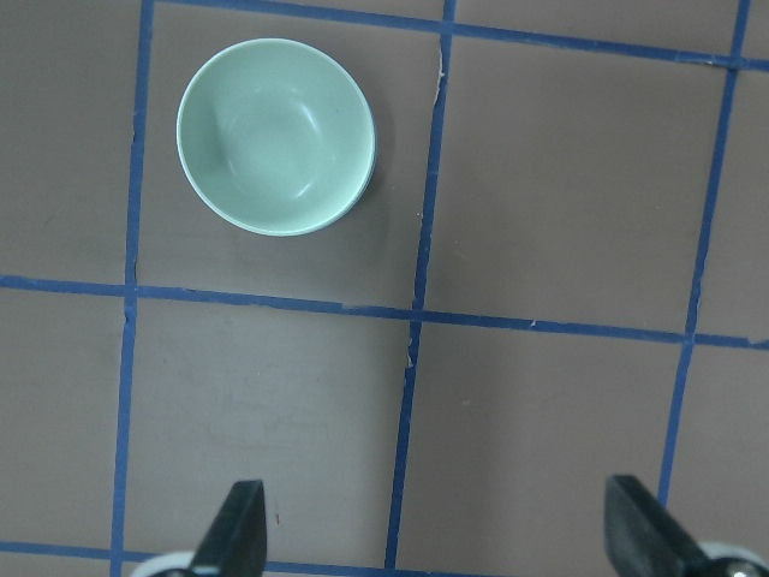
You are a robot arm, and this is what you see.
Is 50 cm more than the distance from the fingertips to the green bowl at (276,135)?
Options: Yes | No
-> Yes
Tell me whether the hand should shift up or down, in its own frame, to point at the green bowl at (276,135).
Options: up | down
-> up
